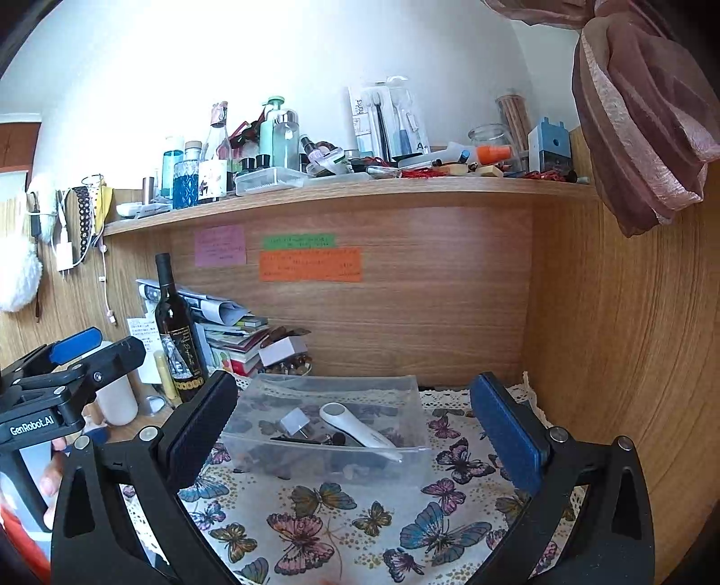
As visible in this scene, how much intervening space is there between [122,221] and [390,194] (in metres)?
0.442

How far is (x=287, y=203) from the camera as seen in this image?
27.9cm

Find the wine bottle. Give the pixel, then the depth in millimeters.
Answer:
(176, 333), 393 millimeters

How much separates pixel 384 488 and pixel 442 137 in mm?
541

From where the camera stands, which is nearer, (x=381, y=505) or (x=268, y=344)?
(x=381, y=505)

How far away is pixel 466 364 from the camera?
495mm

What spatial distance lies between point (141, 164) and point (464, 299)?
814 millimetres

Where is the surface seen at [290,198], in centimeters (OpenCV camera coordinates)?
(-6.5, -10.3, 27.0)

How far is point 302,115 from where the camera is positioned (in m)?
0.451

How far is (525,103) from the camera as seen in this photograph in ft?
0.983

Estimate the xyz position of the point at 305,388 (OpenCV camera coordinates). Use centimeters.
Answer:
(-7.9, 15.0, 44.4)

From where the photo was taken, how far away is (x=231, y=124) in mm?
477

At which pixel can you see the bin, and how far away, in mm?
(333,432), 373 mm

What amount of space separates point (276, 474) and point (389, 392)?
231mm

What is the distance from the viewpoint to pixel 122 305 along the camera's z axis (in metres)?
0.424

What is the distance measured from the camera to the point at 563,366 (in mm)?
288

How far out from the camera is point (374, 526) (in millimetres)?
224

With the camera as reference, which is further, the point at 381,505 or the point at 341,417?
the point at 341,417

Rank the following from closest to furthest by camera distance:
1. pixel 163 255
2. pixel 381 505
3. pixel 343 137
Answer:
pixel 381 505 → pixel 163 255 → pixel 343 137

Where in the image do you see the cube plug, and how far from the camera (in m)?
(293, 423), 0.361 m
